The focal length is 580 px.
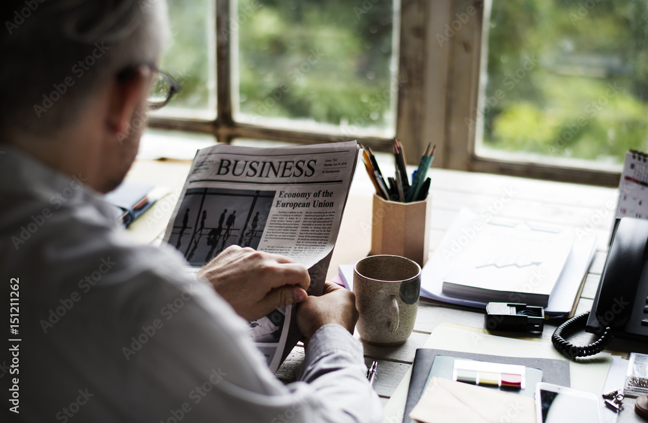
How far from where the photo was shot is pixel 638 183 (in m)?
1.11

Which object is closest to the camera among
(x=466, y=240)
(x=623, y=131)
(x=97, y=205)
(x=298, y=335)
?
(x=97, y=205)

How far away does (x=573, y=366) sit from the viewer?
799 millimetres

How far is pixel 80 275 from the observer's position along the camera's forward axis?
0.46m

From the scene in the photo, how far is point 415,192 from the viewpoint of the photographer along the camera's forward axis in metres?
1.09

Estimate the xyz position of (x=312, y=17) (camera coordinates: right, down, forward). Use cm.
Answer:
(-5, -86, 259)

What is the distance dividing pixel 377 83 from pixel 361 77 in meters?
0.09

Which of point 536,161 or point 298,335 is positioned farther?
point 536,161

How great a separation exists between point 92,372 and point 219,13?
7.86 feet

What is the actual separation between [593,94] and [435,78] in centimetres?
63

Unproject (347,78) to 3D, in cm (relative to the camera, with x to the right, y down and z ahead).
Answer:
(10, -60, 263)

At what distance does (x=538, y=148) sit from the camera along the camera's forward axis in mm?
2406

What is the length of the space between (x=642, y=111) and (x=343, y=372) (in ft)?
6.79

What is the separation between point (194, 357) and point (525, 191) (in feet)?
3.94

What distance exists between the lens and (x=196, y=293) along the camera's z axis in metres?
0.48

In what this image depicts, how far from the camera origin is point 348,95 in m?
2.64

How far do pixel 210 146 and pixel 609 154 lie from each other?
1823 millimetres

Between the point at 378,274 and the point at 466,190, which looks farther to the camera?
the point at 466,190

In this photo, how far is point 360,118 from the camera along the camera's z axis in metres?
2.63

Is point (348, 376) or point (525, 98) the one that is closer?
point (348, 376)

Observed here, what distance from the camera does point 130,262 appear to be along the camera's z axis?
1.55ft

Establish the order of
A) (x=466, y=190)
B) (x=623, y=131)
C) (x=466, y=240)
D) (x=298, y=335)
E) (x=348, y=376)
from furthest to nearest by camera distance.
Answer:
(x=623, y=131) > (x=466, y=190) > (x=466, y=240) > (x=298, y=335) > (x=348, y=376)

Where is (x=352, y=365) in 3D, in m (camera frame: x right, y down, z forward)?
(0.03, 0.18, 0.69)
